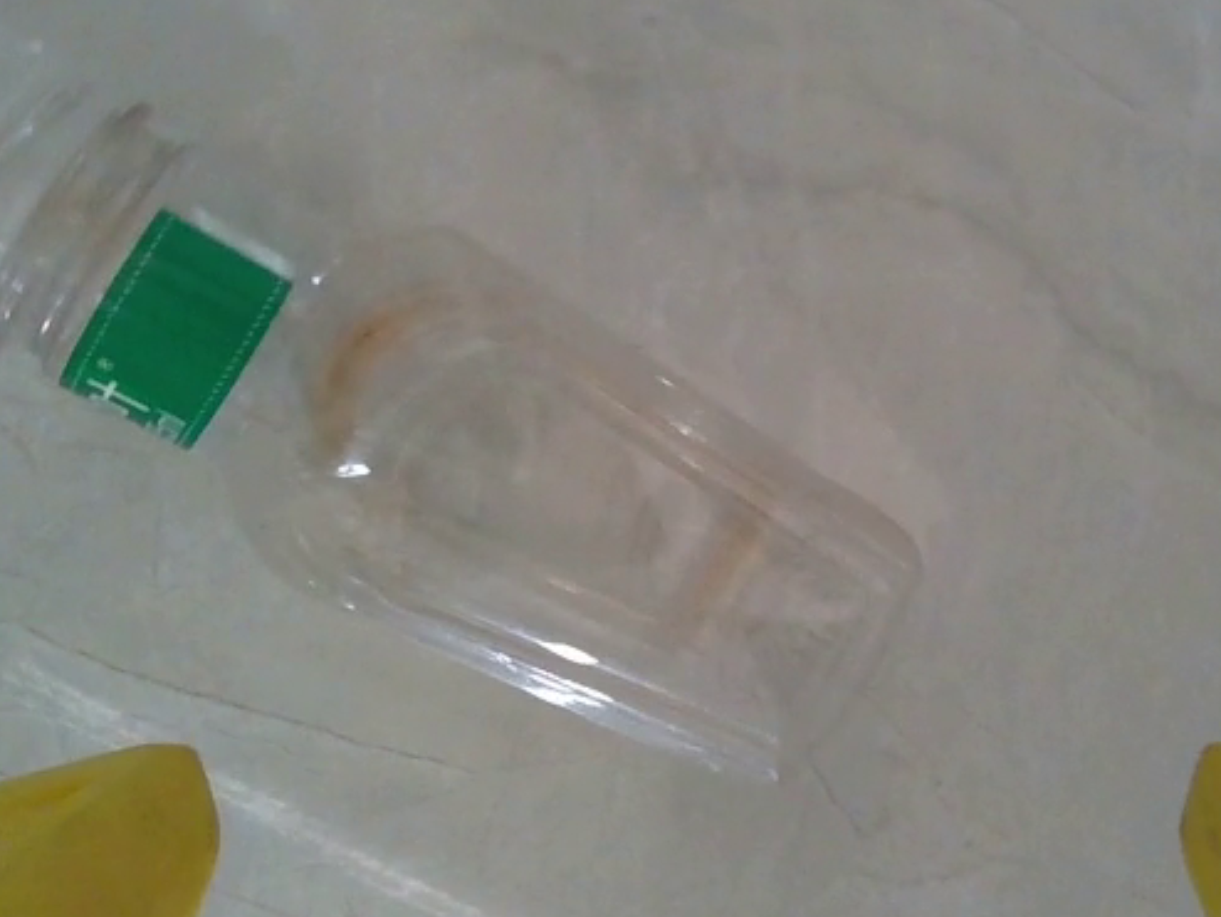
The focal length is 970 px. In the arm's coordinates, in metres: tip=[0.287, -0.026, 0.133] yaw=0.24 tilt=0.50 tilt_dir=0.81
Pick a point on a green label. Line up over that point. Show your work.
Green label: at (176, 325)
Where the gripper would land: (457, 509)
Gap right in the image ≈ -0.043 m
Gap up in the image ≈ 0.042 m
Image right, in the arm's axes = (cos(yaw), sin(yaw)) = (cos(0.24), sin(0.24)) = (0.971, 0.238)
Image up, in the arm's axes = (-sin(yaw), cos(yaw)) = (-0.238, 0.971)
Move = gap right · image right + gap up · image up = -0.043 · (0.971, 0.238) + 0.042 · (-0.238, 0.971) = (-0.052, 0.031) m
Goal = tip + move = (0.287, -0.026) + (-0.052, 0.031) = (0.235, 0.005) m
Distance to move = √((-0.052)² + 0.031²) = 0.061 m
Lined up to begin with (within 0.02 m)? 0.061 ≥ 0.02, so no
